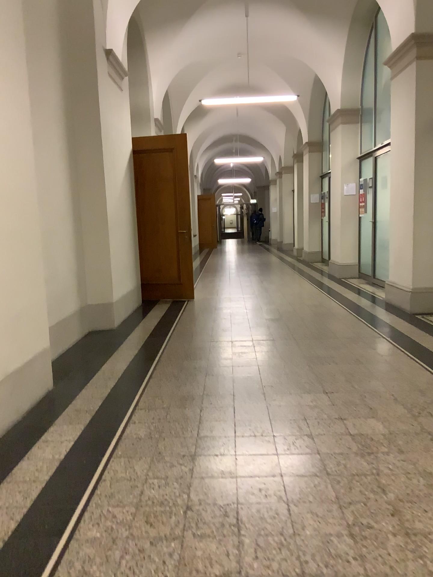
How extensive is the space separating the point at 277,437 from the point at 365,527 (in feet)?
2.57

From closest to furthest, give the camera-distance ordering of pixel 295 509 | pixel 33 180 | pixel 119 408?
pixel 295 509 → pixel 119 408 → pixel 33 180

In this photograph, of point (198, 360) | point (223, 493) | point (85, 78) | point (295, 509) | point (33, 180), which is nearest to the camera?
point (295, 509)

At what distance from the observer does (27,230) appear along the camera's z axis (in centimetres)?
295

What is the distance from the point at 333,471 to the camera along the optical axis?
83.3 inches

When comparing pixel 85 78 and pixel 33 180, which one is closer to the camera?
pixel 33 180

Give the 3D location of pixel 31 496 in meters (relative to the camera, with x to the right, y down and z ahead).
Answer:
(-0.77, 0.90, 2.01)

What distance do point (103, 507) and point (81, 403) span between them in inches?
47.2

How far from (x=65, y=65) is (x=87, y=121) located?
0.56 meters

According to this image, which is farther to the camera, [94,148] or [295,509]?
[94,148]

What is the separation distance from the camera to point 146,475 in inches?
84.2

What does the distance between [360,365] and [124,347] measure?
206 centimetres

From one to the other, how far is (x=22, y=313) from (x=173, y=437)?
119 cm

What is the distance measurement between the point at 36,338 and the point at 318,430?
179 centimetres

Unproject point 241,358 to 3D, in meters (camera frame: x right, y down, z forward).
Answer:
(0.21, 0.62, 3.88)

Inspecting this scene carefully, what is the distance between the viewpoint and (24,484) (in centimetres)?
211

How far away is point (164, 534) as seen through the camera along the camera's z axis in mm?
1736

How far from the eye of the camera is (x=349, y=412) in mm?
2748

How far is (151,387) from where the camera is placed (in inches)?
129

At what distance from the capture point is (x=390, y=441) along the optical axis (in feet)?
7.77

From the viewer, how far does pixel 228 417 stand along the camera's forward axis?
276cm

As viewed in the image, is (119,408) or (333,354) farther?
(333,354)

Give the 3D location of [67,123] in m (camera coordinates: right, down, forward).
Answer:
(-1.51, -1.61, 4.88)
